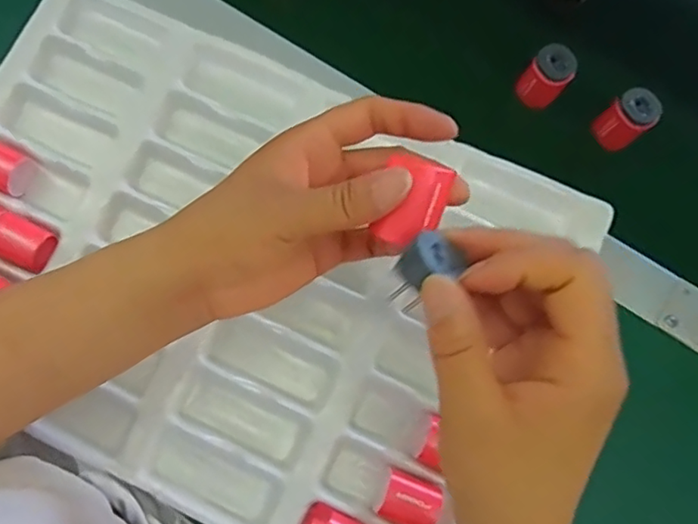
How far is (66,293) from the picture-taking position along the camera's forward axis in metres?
0.283

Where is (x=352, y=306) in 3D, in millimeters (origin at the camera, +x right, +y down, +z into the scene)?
(1, 32, 423)

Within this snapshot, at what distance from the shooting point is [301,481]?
14.96 inches

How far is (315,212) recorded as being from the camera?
0.862 feet

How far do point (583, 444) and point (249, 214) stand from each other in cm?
16.8

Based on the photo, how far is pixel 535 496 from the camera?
0.797 feet

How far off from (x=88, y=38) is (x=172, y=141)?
0.105 metres

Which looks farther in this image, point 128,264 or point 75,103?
point 75,103

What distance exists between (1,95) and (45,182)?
0.243 ft

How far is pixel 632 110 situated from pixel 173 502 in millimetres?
423

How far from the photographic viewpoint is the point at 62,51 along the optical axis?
1.453ft

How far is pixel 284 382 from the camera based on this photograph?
40.4 cm

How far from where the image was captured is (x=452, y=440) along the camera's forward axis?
238 mm

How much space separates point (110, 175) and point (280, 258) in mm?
212

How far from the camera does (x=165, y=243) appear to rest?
0.278 m

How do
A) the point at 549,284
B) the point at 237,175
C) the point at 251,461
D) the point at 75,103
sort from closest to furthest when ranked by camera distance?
the point at 549,284 → the point at 237,175 → the point at 251,461 → the point at 75,103

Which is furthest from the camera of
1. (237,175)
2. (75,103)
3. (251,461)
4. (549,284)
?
(75,103)

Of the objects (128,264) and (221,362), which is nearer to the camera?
(128,264)

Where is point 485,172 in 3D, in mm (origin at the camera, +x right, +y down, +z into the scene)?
(97, -64, 451)

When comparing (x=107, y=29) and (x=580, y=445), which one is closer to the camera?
(x=580, y=445)

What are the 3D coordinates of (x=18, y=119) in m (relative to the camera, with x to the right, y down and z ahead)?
(-0.256, -0.111, 0.436)

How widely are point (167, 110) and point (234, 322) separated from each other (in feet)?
0.557

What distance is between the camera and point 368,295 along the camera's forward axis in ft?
1.381
